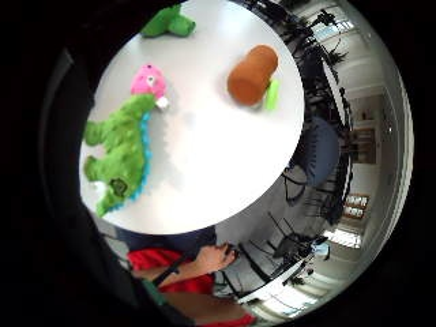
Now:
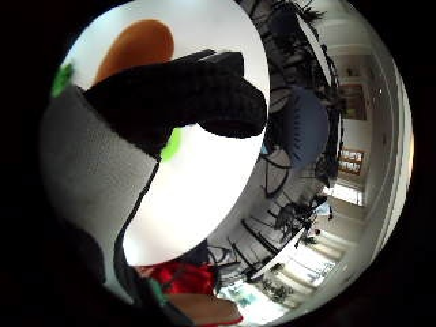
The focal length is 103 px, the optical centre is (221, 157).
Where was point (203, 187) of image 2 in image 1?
[270, 147]
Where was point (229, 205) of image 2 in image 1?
[279, 170]
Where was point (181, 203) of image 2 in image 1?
[255, 153]
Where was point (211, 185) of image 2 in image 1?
[274, 148]
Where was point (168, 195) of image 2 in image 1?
[250, 142]
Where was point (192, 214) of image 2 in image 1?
[258, 166]
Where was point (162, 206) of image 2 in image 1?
[244, 149]
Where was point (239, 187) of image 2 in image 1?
[286, 159]
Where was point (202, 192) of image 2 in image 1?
[268, 150]
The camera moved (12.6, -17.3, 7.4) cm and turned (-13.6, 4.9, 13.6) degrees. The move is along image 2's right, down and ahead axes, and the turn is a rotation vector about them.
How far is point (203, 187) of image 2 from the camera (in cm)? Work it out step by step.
Match in image 1: (270, 147)
Lens distortion: small
With the camera's turn undone = (270, 147) rotated by (13.6, -4.9, -13.6) degrees = (256, 111)
Parallax in y = 111 - 187 = -76 px
Pixels from centre = 111 - 157 = -46 px
Depth = (focal length * move down - pixels from centre * move ahead) / parallax = (103 * (-17.3) - (-46) * 7.4) / (-76) = (-1781.9 - (-340.4)) / (-76) = -1441.5 / (-76) = 19.0 cm
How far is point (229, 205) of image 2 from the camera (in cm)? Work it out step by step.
Match in image 1: (279, 170)
Lens distortion: too large to triangulate
Depth ≈ 21.8 cm
